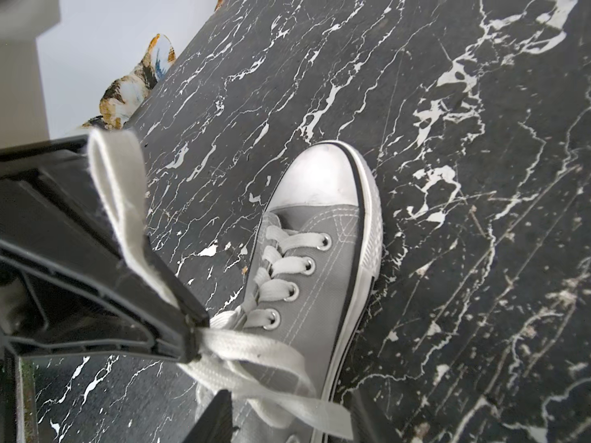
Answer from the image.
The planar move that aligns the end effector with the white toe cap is 0.5 inches right and 1.6 inches up.
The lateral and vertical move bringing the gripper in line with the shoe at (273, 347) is 0.5 inches left and 0.5 inches up.
